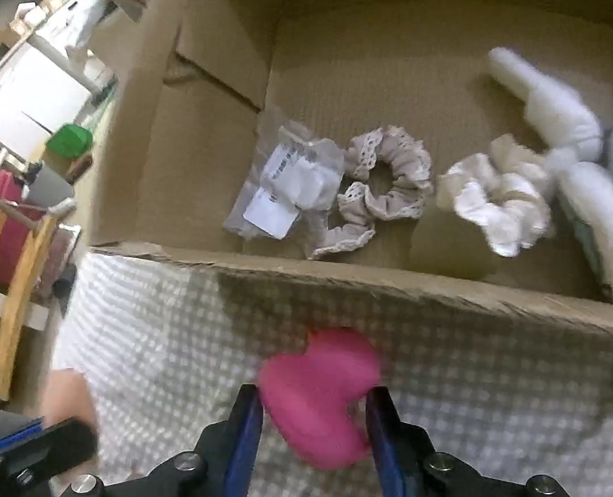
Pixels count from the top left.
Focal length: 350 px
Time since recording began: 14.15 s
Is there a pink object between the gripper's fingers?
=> Yes, there is.
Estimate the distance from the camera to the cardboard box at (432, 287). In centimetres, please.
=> 7.0
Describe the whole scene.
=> A gripper with dark fingers is positioned around a smooth pink object on a grey and white checked cloth. Behind it is an open brown box holding a small clear plastic packet, pale ruffled fabric bands and some white wrapped items. A cluttered area with a green item and other objects is blurred in the background on the left.
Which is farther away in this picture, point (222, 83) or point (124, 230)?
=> point (222, 83)
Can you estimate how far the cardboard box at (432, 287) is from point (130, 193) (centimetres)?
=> 12.4
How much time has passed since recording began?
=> 14.15 s
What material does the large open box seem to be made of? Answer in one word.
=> Cardboard
